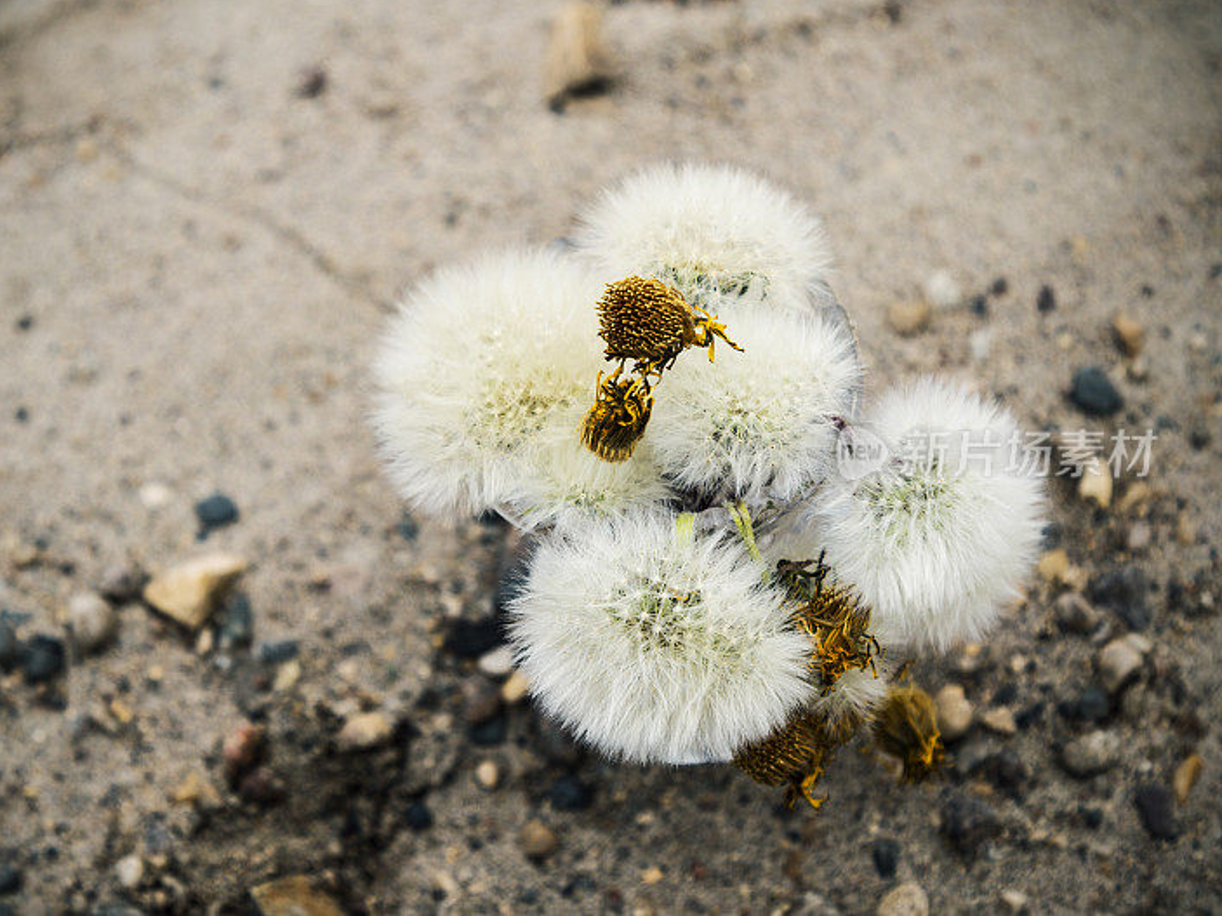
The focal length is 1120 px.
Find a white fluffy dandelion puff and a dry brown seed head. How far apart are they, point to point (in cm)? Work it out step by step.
White fluffy dandelion puff: at (659, 640), depth ≈ 14.7 cm
Dry brown seed head: at (790, 758), depth ≈ 15.6 cm
Difference across the image ≈ 2.6 cm
Depth difference = 15.6 - 14.7 = 0.9 cm
Straight-line distance = sqrt(difference across the image^2 + depth difference^2) = sqrt(2.6^2 + 0.9^2) = 2.8 cm
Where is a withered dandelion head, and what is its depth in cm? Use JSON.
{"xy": [652, 322], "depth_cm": 14.5}
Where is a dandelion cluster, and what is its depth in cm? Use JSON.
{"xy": [708, 480], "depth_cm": 15.7}
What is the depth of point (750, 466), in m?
0.152
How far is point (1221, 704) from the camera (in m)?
0.206
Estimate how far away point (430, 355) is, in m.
0.163
